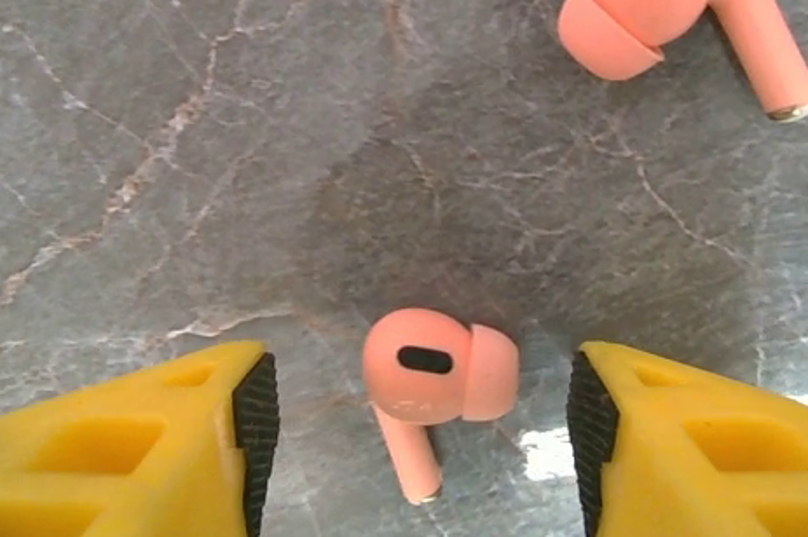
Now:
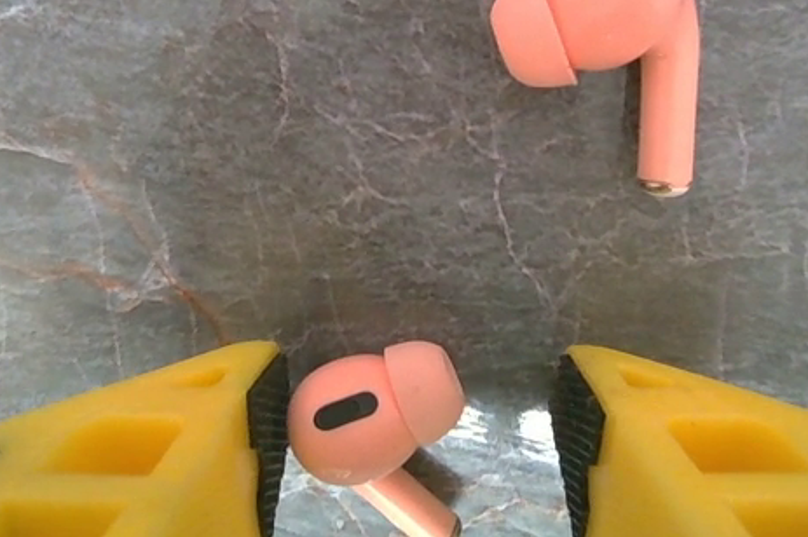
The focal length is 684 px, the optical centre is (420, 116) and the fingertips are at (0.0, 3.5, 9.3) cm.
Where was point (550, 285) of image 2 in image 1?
[740, 245]
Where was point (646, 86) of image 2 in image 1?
[730, 30]
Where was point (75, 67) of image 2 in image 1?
[263, 234]
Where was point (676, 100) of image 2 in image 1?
[763, 28]
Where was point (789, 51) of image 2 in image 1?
out of view
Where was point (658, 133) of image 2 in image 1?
[763, 65]
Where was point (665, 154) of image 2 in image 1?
[780, 80]
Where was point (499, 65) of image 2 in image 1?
[591, 74]
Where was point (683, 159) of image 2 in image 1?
[800, 77]
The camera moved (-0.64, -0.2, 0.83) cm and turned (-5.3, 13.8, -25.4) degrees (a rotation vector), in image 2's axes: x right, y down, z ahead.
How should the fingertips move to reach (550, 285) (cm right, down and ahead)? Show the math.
Same point in image 1: (740, 245)
Lens distortion: small
With the camera's turn undone = (740, 245) rotated by (5.3, -13.8, 25.4) degrees = (493, 255)
Shift in x = 493 − 550 = -57 px
Pixels from centre = 493 − 420 = 73 px
Depth = (focal length × move right − pixels from centre × move ahead) ÷ shift = (684 × (-0.64) − 73 × 0.83) ÷ (-57) = (-437.76 − 60.59) ÷ (-57) = -498.35 ÷ (-57) = 8.7 cm
Right of the camera = (x − centre x) × depth ÷ focal length = (550 − 420) × 8.7 ÷ 684 = 1.7 cm
Down from the camera = (y − centre y) × depth ÷ focal length = (285 − 116) × 8.7 ÷ 684 = 2.1 cm
From the fingertips = (right, down, depth) − fingertips = (1.7, 2.1, 8.7) − (0.0, 3.5, 9.3) = (1.7, -1.4, -0.6) cm
Is that point where the fingertips would close? maybe
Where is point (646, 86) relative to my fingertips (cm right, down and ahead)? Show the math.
Same point in image 1: (730, 30)
Lens distortion: small
With the camera's turn undone = (730, 30) rotated by (5.3, -13.8, 25.4) degrees = (573, 74)
Shift in x = 573 − 646 = -73 px
Pixels from centre = 573 − 420 = 153 px
Depth = (focal length × move right − pixels from centre × move ahead) ÷ shift = (684 × (-0.64) − 153 × 0.83) ÷ (-73) = (-437.76 − 126.99) ÷ (-73) = -564.75 ÷ (-73) = 7.7 cm
Right of the camera = (x − centre x) × depth ÷ focal length = (646 − 420) × 7.7 ÷ 684 = 2.5 cm
Down from the camera = (y − centre y) × depth ÷ focal length = (86 − 116) × 7.7 ÷ 684 = -0.3 cm
From the fingertips = (right, down, depth) − fingertips = (2.5, -0.3, 7.7) − (0.0, 3.5, 9.3) = (2.5, -3.8, -1.6) cm
Is that point where the fingertips would close? no
